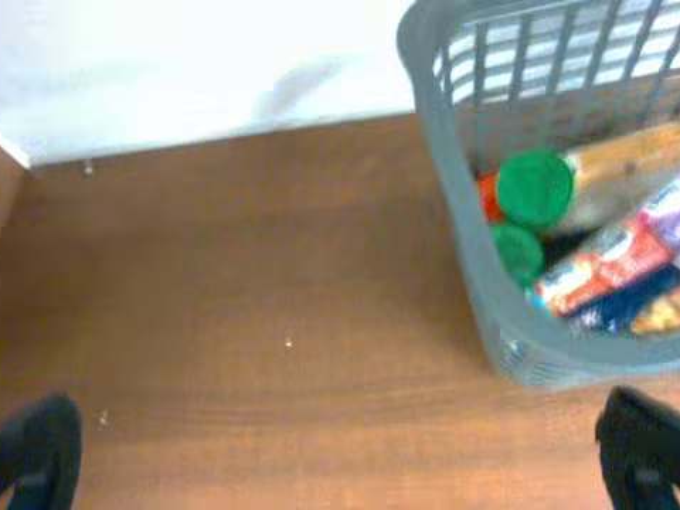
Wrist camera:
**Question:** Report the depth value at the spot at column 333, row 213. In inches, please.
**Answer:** 18.1 inches

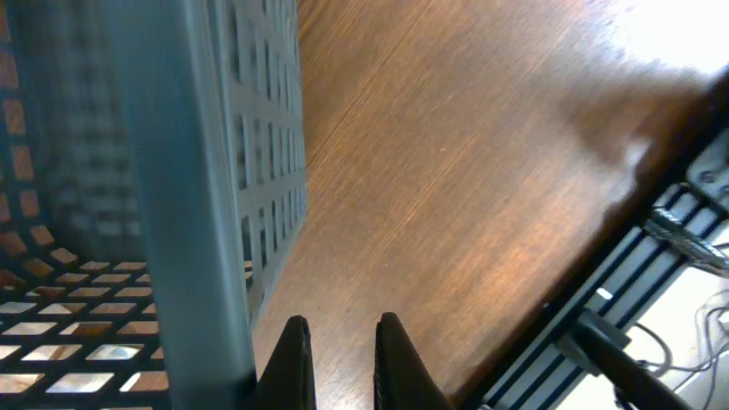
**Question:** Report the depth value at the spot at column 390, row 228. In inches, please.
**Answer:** 13.5 inches

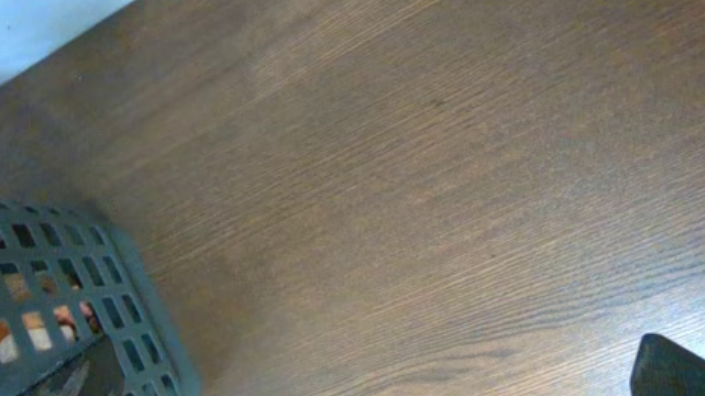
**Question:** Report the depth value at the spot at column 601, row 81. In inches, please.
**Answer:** 14.2 inches

